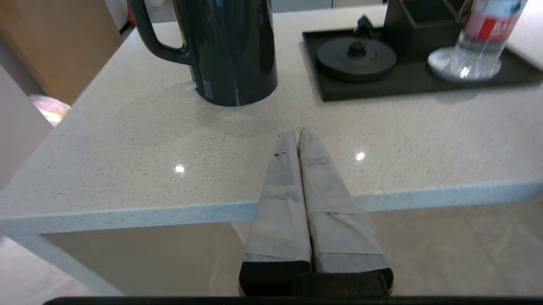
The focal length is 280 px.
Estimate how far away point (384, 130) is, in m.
0.38
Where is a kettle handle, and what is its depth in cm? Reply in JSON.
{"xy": [178, 55], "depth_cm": 36.5}
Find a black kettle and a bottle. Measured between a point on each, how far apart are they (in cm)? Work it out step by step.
Black kettle: at (227, 51), depth ≈ 36.7 cm
Bottle: at (474, 65), depth ≈ 42.9 cm
Gap in the image plane ≈ 37.9 cm
Depth gap = 42.9 − 36.7 = 6.2 cm
Total distance = √(gap in the image plane² + depth gap²) = √(37.9² + 6.2²) = 38.4 cm
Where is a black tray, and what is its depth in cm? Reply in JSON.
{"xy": [412, 79], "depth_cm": 45.8}
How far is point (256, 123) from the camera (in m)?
0.41
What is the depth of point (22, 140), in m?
1.28
